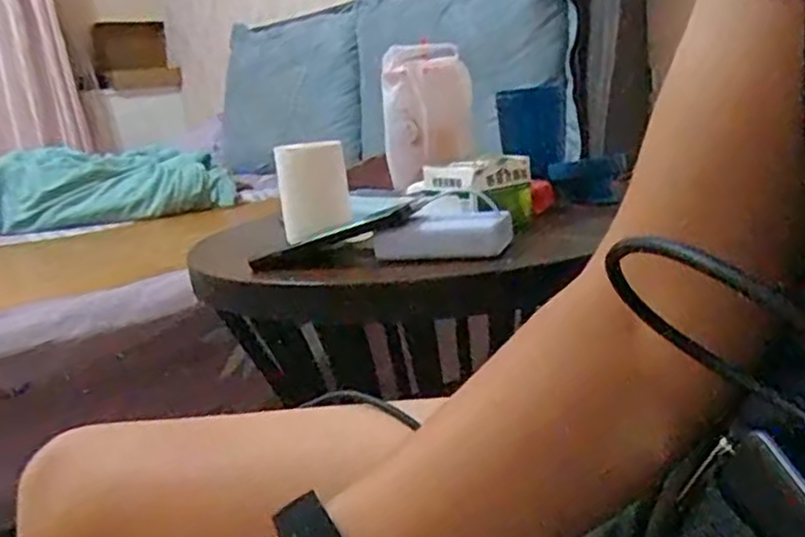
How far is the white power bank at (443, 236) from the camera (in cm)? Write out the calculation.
Opposite edges: (373, 241), (513, 234)
True span ≈ 13.2 cm
Apparent span = √((513 − 373)² + (241 − 234)²) = 140 px
Focal length ≈ 720 px
Distance = focal length × true span ÷ apparent span = 720 × 13.2 ÷ 140 = 67.9 cm
